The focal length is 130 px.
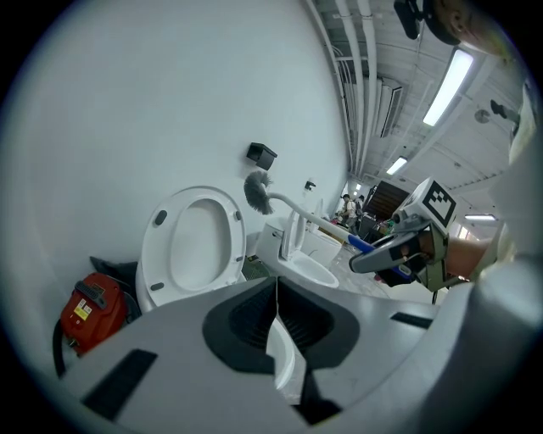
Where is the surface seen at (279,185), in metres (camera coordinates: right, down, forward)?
(0.060, -0.292, 1.206)

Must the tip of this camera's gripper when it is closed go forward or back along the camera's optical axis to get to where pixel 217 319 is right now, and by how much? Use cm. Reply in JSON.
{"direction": "back", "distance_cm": 6.1}

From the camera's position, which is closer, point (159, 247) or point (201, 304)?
point (201, 304)

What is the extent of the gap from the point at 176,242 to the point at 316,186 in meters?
2.124

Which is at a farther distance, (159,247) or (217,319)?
(159,247)

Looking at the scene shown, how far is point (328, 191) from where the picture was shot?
9.417ft

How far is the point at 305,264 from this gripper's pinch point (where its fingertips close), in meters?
1.065

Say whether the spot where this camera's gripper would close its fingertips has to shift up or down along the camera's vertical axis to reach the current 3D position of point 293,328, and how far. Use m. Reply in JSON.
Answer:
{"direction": "down", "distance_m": 0.036}

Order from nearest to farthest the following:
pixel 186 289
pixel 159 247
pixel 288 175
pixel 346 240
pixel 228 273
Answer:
pixel 346 240 → pixel 159 247 → pixel 186 289 → pixel 228 273 → pixel 288 175

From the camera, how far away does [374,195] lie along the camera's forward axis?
464.0 cm

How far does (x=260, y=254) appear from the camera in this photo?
3.312ft

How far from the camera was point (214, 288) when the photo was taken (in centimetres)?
44.1

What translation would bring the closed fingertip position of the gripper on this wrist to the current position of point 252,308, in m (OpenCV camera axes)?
(-0.022, 0.008, -0.037)

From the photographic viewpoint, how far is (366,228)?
4092mm

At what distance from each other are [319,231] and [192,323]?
2157 mm

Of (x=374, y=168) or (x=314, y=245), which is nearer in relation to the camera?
(x=314, y=245)

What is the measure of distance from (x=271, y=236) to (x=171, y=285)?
2.395 ft

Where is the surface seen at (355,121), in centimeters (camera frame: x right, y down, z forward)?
(149.6, -170.9, 177.5)

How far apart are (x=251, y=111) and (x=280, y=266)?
1060 millimetres

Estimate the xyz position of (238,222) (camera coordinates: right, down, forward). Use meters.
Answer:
(-0.135, 0.027, 0.490)

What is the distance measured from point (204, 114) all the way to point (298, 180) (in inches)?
46.73

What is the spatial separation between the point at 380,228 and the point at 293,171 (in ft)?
14.436

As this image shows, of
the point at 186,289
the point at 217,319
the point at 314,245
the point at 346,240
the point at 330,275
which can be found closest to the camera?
the point at 217,319

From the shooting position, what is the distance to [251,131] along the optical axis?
0.703 metres

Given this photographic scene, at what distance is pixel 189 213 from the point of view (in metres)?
0.340

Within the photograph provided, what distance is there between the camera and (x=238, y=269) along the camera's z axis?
0.536 meters

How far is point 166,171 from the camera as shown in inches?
17.68
